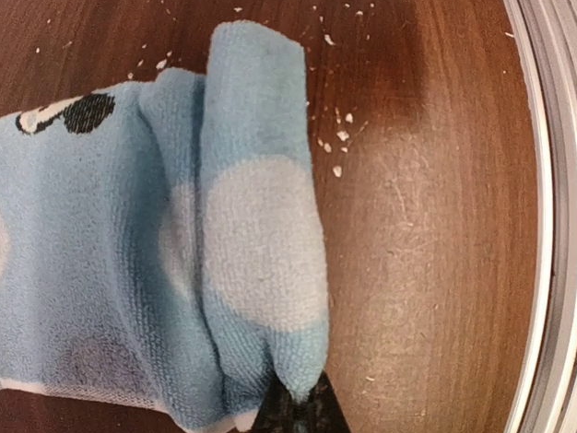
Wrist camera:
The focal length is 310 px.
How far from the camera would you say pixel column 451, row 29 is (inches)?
Its depth is about 5.0 in.
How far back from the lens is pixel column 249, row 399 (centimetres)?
8.5 cm from the camera.
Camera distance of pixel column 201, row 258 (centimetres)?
Looks like 8.8 cm.
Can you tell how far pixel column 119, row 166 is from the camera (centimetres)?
Around 8.9 cm.
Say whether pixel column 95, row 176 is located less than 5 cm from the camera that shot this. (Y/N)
N
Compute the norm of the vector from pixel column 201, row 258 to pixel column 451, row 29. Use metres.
Approximately 0.160 m.
